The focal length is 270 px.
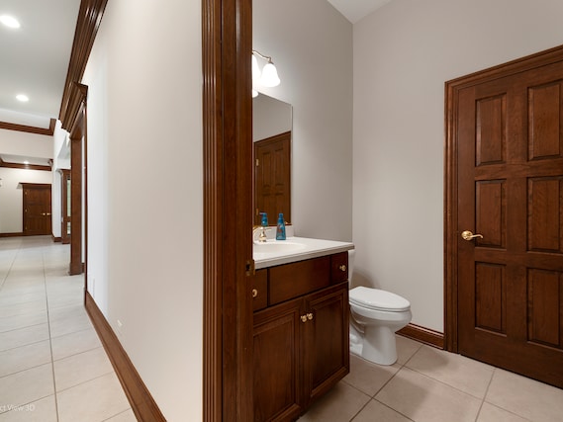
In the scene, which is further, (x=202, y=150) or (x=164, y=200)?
(x=164, y=200)

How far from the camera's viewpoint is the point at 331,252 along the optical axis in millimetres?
1479

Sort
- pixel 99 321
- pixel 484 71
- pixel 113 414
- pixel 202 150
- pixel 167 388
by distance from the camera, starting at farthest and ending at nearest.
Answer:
pixel 99 321 → pixel 484 71 → pixel 113 414 → pixel 167 388 → pixel 202 150

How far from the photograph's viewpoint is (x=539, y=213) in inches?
67.1

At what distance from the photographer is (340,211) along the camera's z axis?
2.56 meters

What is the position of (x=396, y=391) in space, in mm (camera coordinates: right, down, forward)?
(697, 1098, 1598)

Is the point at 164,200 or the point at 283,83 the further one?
the point at 283,83

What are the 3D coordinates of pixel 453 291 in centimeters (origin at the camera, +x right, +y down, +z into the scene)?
(135, 63, 205)

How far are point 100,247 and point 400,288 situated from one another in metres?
2.65

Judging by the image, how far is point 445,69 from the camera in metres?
2.09

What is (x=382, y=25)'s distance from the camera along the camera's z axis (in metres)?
2.46

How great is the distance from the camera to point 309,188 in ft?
7.59

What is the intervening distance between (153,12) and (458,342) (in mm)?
2872

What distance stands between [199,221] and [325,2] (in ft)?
8.31

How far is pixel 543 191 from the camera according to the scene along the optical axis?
169 cm

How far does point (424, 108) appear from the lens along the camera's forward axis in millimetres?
2206

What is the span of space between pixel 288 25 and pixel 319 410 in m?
2.68

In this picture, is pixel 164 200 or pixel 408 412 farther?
pixel 408 412

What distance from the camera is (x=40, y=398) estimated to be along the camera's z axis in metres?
1.52

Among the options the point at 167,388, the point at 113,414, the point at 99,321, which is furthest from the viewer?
the point at 99,321

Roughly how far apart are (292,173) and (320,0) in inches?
63.0

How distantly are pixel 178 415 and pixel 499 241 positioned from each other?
7.17ft

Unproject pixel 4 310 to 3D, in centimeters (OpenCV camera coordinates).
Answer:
(-287, 104, 279)
